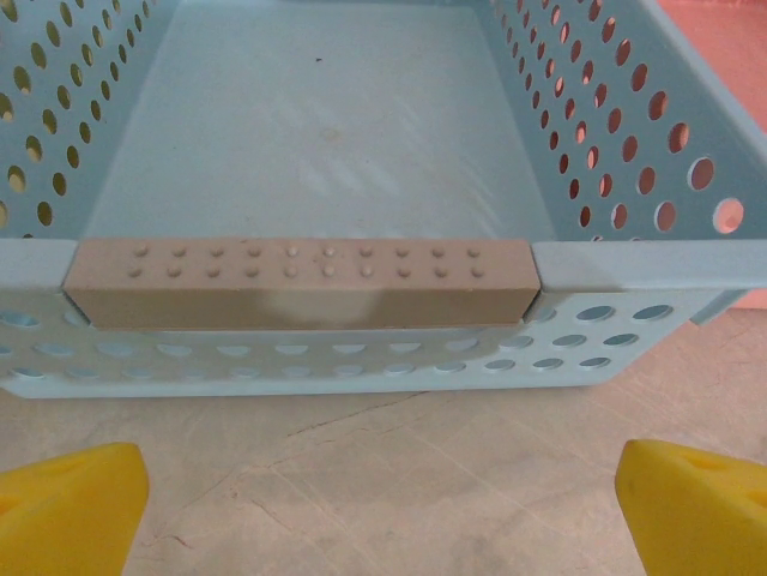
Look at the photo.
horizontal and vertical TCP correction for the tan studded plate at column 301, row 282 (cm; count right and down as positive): [-1, -4]
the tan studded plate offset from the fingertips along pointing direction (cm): 1
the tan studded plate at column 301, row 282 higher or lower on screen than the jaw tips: higher
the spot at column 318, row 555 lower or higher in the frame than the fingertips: lower
